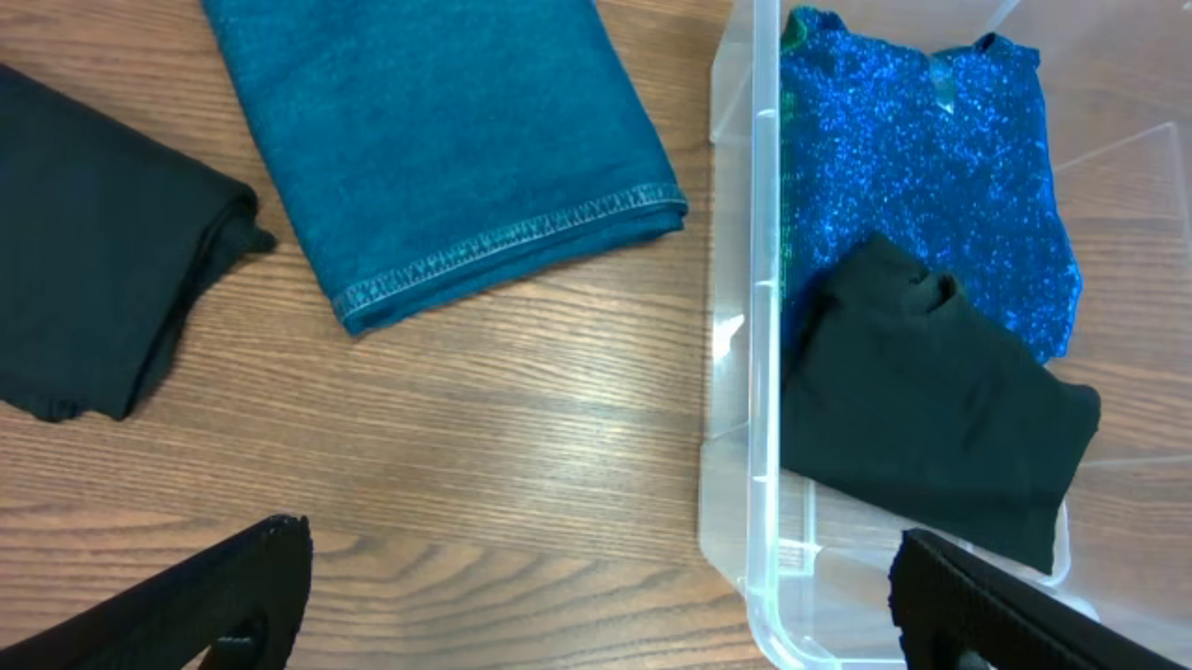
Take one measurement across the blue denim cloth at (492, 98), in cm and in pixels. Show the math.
Physical span ≈ 20.8 cm
Opposite edges: (270, 171), (617, 58)
Span in the image = √((617 − 270)² + (171 − 58)²) = 365 px
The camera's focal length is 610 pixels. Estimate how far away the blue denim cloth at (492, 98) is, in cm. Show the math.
Distance from the camera = focal length × physical span ÷ span in the image = 610 × 20.8 ÷ 365 = 34.8 cm
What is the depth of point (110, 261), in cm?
31.0
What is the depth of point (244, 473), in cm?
33.6
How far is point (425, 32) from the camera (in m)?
0.34
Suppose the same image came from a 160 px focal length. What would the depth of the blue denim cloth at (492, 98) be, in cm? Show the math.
Distance from the camera = focal length × physical span ÷ span in the image = 160 × 20.8 ÷ 365 = 9.1 cm
